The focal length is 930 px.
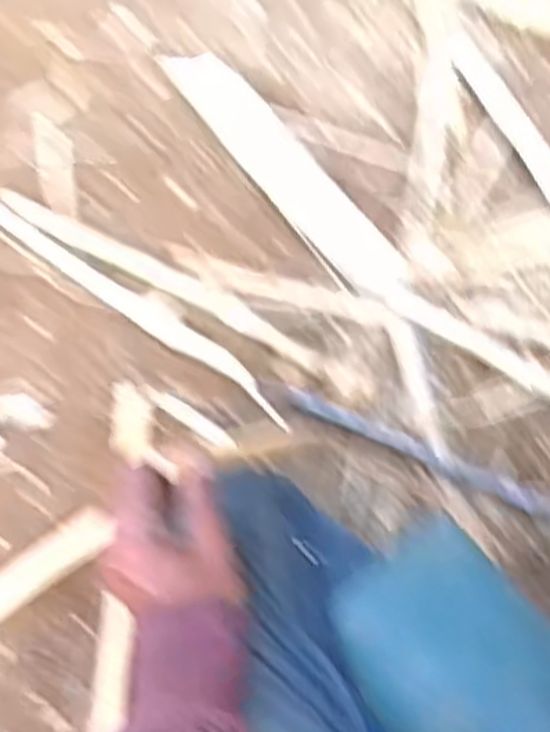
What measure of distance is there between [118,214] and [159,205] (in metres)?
0.03

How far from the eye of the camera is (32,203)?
77.3 centimetres

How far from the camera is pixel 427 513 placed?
657 millimetres

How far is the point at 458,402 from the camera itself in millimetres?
673

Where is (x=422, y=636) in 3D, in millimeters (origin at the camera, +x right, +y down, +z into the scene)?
(93, 171, 565)

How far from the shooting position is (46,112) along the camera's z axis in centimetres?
79.7

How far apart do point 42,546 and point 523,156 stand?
46.6 centimetres

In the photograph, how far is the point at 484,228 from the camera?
0.71 m

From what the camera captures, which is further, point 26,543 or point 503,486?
point 26,543

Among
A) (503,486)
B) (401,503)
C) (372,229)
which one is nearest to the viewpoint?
(503,486)

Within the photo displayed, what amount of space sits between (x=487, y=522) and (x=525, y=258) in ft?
0.66

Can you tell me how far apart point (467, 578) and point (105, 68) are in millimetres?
501

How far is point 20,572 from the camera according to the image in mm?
694

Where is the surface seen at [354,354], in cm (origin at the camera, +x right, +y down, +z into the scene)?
(6.0, -0.7, 68.9)

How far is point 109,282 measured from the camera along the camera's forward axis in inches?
29.54

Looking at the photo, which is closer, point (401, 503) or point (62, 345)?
point (401, 503)

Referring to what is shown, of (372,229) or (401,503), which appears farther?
(372,229)

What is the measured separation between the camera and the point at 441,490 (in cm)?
65.2

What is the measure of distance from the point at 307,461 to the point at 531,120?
319 millimetres

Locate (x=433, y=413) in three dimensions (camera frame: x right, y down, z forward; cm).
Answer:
(11.5, 3.5, 66.5)

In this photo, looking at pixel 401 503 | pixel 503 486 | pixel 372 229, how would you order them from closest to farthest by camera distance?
pixel 503 486, pixel 401 503, pixel 372 229

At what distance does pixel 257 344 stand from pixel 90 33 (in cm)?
29.7

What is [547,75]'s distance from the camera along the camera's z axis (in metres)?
0.74
